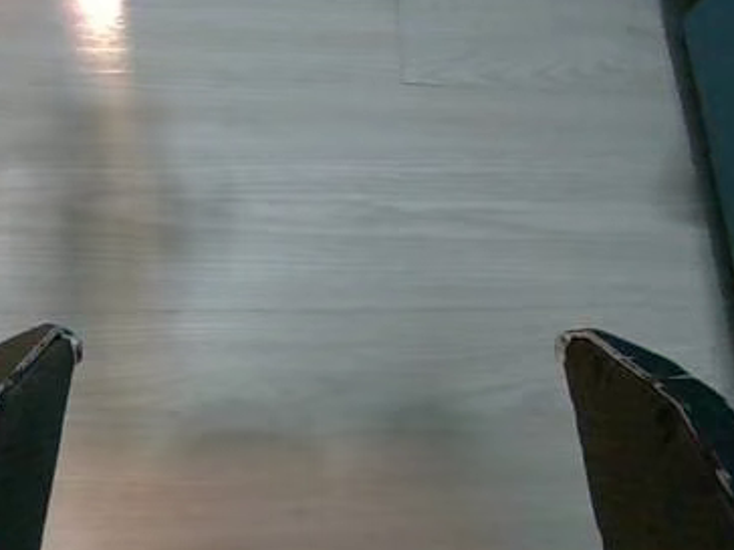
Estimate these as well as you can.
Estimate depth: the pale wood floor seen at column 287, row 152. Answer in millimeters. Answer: 643
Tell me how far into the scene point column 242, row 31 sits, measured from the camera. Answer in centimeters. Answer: 66.1
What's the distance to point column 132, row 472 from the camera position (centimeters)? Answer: 55.4
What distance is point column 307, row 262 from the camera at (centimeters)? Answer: 62.2
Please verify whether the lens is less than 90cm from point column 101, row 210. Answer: yep
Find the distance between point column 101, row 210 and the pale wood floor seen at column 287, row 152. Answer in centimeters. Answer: 15.1
